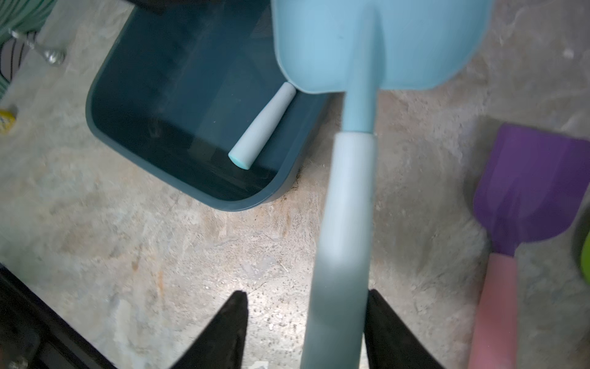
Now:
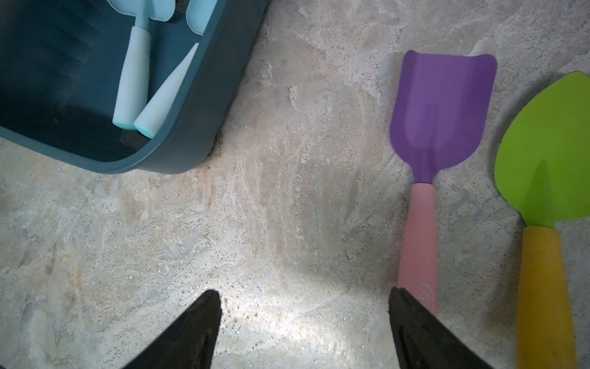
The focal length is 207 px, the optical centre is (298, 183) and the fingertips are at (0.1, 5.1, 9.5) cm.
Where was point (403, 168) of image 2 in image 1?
[480, 232]
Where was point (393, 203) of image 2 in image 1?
[467, 265]
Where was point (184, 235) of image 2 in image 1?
[258, 258]
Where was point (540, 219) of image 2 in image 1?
out of view
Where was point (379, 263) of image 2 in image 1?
[449, 321]
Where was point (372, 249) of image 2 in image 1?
[442, 306]
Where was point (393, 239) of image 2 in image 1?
[465, 300]
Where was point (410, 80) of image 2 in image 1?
[499, 150]
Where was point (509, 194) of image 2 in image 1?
out of view
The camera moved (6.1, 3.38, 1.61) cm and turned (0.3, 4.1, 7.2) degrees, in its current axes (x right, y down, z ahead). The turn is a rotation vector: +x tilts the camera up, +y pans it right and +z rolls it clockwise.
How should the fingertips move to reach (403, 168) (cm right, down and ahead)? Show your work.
In image 1: (480, 232)
Lens distortion: small
With the camera's turn undone = (480, 232) rotated by (-0.3, -4.1, -7.2) degrees = (460, 209)
Disparity in x = 460 - 403 = 57 px
Pixels from centre = 460 - 298 = 162 px
Depth = (focal length * move right - pixels from centre * move ahead) / disparity = (207 * 6.1 - 162 * 1.61) / 57 = (1262.7 - 260.82) / 57 = 1001.88 / 57 = 17.6 cm
Right of the camera = (x - centre x) * depth / focal length = (403 - 298) * 17.6 / 207 = 8.9 cm
Down from the camera = (y - centre y) * depth / focal length = (168 - 183) * 17.6 / 207 = -1.3 cm
From the fingertips = (right, down, depth) - fingertips = (8.9, -1.3, 17.6) - (0.1, 5.1, 9.5) = (8.8, -6.4, 8.1) cm
Between the fingers? no
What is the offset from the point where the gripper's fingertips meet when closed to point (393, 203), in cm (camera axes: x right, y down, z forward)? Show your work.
In image 1: (467, 265)
Lens distortion: small
With the camera's turn undone = (467, 265) rotated by (-0.3, -4.1, -7.2) degrees = (452, 242)
Disparity in x = 452 - 393 = 59 px
Pixels from centre = 452 - 298 = 154 px
Depth = (focal length * move right - pixels from centre * move ahead) / disparity = (207 * 6.1 - 154 * 1.61) / 59 = (1262.7 - 247.94) / 59 = 1014.76 / 59 = 17.2 cm
Right of the camera = (x - centre x) * depth / focal length = (393 - 298) * 17.2 / 207 = 7.9 cm
Down from the camera = (y - centre y) * depth / focal length = (203 - 183) * 17.2 / 207 = 1.7 cm
From the fingertips = (right, down, depth) - fingertips = (7.9, 1.7, 17.2) - (0.1, 5.1, 9.5) = (7.8, -3.4, 7.7) cm
Between the fingers? no
